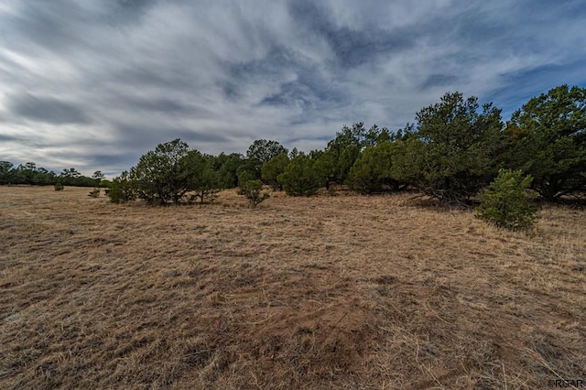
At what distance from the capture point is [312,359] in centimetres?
199

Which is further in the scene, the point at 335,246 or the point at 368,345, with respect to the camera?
the point at 335,246

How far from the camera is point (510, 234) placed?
6098mm

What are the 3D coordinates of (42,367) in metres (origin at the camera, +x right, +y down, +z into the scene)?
(-2.06, 1.42, 1.86)

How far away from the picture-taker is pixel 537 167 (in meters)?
10.8

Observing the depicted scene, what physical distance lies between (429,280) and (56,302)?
5125mm

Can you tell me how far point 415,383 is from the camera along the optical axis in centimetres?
177

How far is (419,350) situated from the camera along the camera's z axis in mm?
2088

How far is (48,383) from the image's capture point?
1.72 meters

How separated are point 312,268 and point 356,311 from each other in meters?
1.37

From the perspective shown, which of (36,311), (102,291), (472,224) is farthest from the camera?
(472,224)

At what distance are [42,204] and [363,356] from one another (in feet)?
52.6

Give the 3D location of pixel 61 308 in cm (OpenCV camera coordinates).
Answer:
(-272, 133, 266)

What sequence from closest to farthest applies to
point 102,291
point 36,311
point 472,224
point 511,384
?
point 511,384 → point 36,311 → point 102,291 → point 472,224

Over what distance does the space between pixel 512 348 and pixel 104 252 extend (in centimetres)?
637

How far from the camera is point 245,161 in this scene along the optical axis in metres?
30.4

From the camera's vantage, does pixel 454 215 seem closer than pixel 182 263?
No

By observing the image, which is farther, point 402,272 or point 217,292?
point 402,272

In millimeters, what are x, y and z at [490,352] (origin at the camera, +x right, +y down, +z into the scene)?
(1802, 1434, 2061)

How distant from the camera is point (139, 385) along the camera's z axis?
5.60 feet

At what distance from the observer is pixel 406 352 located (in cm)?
207

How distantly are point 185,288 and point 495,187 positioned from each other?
28.9 ft

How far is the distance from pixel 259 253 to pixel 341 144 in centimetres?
2743
